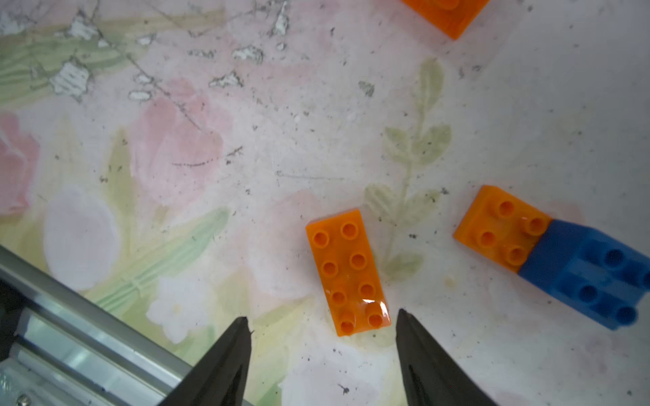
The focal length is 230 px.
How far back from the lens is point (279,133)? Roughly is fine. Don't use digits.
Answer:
thirteen centimetres
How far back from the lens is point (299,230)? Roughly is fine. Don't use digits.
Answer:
fourteen centimetres
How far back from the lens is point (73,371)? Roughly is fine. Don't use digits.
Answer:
seventeen centimetres
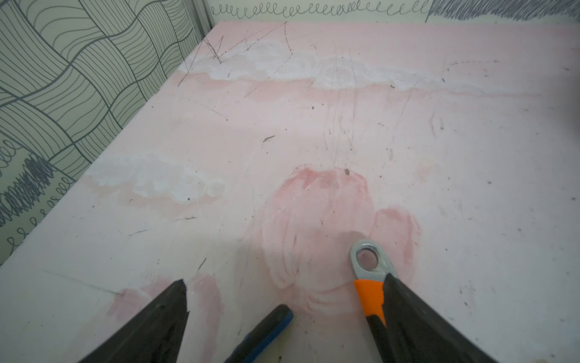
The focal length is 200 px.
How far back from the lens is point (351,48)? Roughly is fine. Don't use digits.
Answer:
twenty-eight centimetres
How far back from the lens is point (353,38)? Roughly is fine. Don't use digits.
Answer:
thirty centimetres
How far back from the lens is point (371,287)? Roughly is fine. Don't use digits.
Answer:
twelve centimetres
